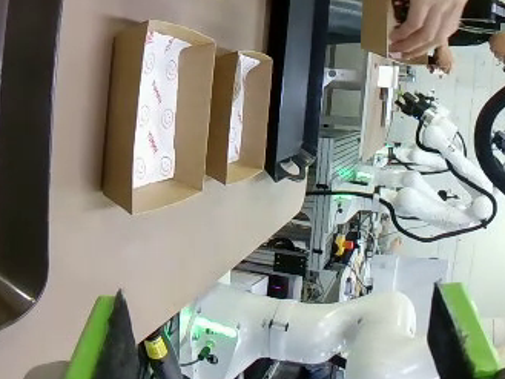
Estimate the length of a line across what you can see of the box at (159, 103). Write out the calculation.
True size ≈ 15.5 cm
Opposite edges: (150, 209), (166, 24)
Size in pixels = sqrt((166 - 150)^2 + (209 - 24)^2) = 186 px
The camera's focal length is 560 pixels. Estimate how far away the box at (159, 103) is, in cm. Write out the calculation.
Depth = focal length * true size / size in pixels = 560 * 15.5 / 186 = 46.7 cm
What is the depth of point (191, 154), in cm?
51.5
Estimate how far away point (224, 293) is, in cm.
101.4
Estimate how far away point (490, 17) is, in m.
0.579
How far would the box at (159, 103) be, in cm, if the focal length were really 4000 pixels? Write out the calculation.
Depth = focal length * true size / size in pixels = 4000 * 15.5 / 186 = 333.3 cm
